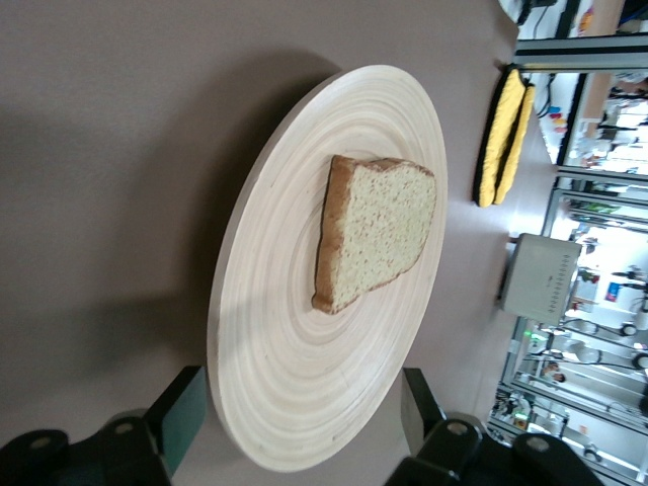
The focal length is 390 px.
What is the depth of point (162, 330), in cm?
21.6
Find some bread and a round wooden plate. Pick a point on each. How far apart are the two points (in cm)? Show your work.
Bread: pixel (379, 205), depth ≈ 30.9 cm
Round wooden plate: pixel (302, 375), depth ≈ 30.7 cm
Offset across the image ≈ 14.6 cm
Depth offset = 30.9 − 30.7 = 0.2 cm
Total distance = √(offset across the image² + depth offset²) = √(14.6² + 0.2²) = 14.6 cm
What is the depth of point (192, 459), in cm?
26.2
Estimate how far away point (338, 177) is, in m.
0.27
